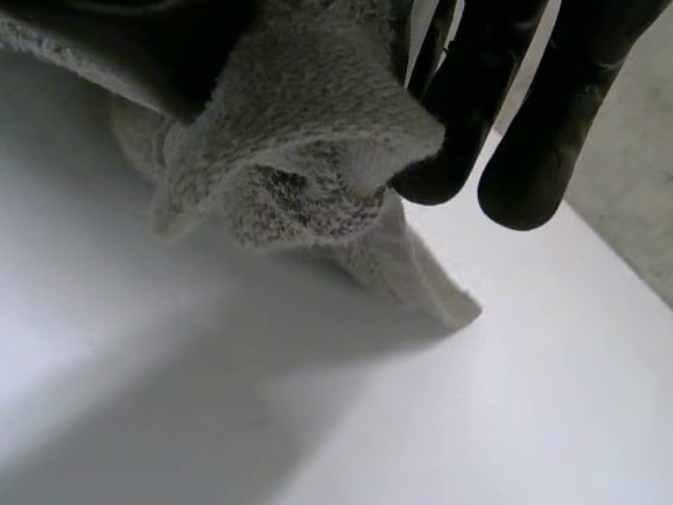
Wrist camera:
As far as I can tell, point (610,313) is 54 centimeters from the camera.
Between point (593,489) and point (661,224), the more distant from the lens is point (661,224).
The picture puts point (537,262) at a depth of 52 centimeters.
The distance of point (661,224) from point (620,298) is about 12 centimeters.
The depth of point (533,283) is 49 centimeters.
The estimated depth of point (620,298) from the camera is 57 centimeters.
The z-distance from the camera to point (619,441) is 40 centimeters.
